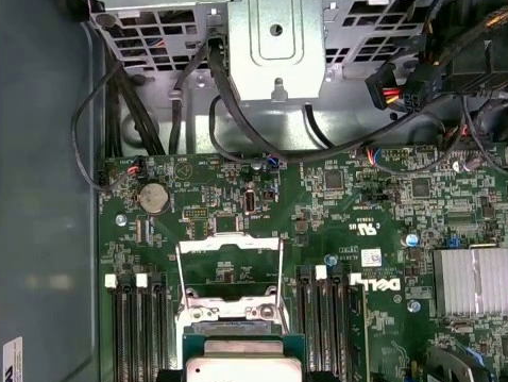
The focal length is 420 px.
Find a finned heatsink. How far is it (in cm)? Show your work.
Position in the image: (474, 280)
Edges: (473, 248), (476, 316)
Apparent size = √((476 - 473)² + (316 - 248)²) = 68 px
Real size ≈ 4.3 cm
Distance = focal length · real size / apparent size = 420 · 4.3 / 68 = 26.6 cm
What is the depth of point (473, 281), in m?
0.266
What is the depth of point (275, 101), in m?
0.214
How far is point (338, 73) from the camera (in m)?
0.305
